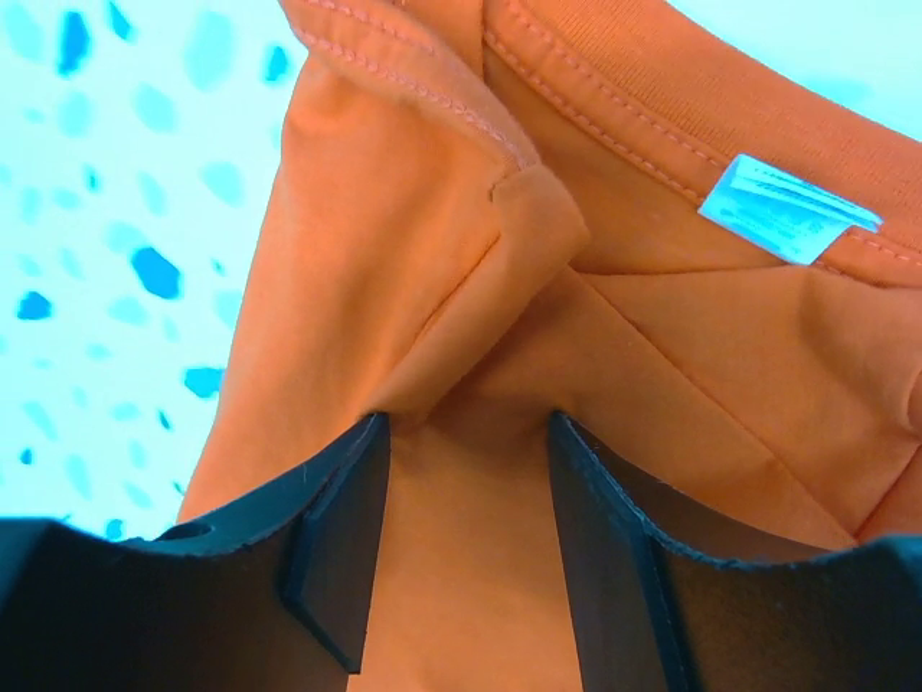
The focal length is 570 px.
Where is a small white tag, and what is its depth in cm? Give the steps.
Pixel: (785, 206)
Edges: (773, 254), (806, 182)
Apparent span = sqrt((806 - 773)**2 + (254 - 182)**2) = 79 px
Actual span ~ 1.5 cm
Distance from the camera = focal length * actual span / apparent span = 570 * 1.5 / 79 = 10.8 cm
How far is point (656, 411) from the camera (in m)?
0.14
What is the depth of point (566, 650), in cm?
16.0
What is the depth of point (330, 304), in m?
0.15
